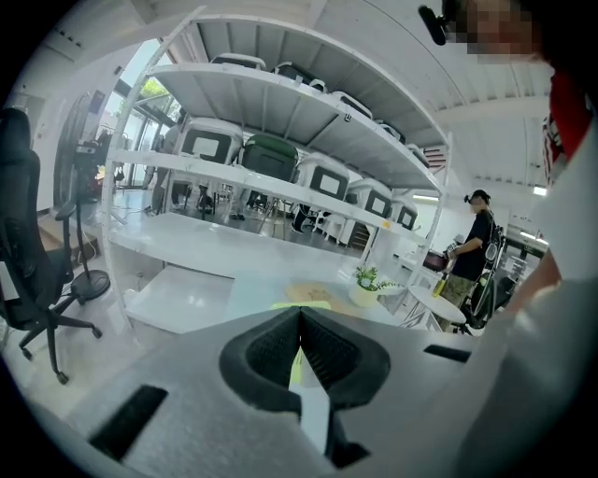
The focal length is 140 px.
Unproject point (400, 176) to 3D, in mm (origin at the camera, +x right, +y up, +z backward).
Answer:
(818, 489, -931)

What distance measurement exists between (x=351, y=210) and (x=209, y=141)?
2.423 ft

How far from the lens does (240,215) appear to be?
3255 millimetres

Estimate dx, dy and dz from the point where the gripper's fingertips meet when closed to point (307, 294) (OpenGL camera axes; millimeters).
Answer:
(24, -136, -338)

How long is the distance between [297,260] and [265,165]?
566 mm

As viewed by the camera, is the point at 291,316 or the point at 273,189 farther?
the point at 273,189

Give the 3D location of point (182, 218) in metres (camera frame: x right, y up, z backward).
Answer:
(-0.879, 0.144, -0.893)

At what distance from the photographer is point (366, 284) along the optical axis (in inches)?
19.96

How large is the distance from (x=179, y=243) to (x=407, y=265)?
206.9 cm

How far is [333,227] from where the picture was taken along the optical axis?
3938mm

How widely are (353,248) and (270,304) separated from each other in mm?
3731

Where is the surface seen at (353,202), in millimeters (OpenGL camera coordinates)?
(355, 229, -852)

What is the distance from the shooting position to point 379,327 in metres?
0.071

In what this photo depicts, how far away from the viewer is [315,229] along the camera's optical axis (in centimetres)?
428.0

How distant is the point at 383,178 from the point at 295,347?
1.469 m

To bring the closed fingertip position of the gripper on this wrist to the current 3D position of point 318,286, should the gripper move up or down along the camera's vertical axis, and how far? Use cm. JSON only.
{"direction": "down", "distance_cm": 13.1}

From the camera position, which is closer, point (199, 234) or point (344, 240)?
point (199, 234)

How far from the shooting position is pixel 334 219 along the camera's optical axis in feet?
12.552

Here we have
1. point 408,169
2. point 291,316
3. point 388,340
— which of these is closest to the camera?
point 388,340

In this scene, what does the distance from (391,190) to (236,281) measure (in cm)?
160.5

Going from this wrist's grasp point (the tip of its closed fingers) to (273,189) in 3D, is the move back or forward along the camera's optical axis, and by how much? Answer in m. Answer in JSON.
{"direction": "forward", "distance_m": 0.388}

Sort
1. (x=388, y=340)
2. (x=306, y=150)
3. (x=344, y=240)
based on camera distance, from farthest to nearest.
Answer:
(x=344, y=240) > (x=306, y=150) > (x=388, y=340)

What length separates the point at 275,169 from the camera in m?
0.671

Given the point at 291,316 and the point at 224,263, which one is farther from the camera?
the point at 224,263

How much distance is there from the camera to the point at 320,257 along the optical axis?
1069 mm

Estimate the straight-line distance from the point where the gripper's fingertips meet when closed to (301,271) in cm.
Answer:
63.7

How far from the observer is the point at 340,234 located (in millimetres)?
3730
